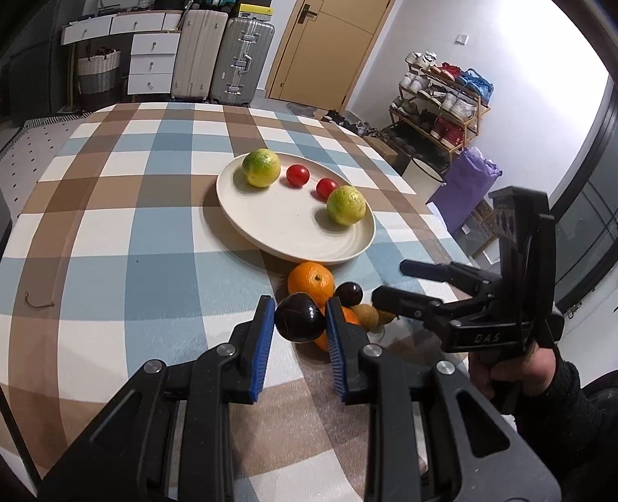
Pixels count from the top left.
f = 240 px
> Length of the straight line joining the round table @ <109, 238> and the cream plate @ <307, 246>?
I'd say 0.209 m.
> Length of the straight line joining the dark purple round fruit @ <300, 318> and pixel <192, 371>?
I'd say 0.063 m.
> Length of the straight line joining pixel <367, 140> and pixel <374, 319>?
I'd say 1.638 m.
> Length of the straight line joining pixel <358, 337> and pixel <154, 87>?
I'd say 1.957 m.
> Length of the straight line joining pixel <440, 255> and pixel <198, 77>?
I'd say 1.819 m.
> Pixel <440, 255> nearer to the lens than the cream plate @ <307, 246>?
No
